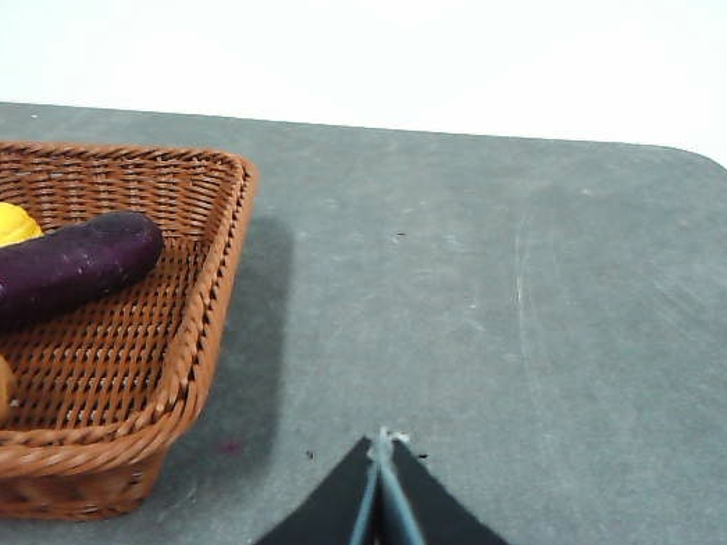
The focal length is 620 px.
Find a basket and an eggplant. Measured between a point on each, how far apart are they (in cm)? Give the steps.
Basket: pixel (114, 373), depth ≈ 30.9 cm
Eggplant: pixel (36, 278), depth ≈ 30.0 cm
Offset in the image plane ≈ 5.6 cm
Depth offset = 30.9 - 30.0 = 0.9 cm
Straight-line distance = √(offset in the image plane² + depth offset²) = √(5.6² + 0.9²) = 5.7 cm
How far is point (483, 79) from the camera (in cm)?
69.3
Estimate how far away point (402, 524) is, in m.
0.10
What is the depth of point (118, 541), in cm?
24.5
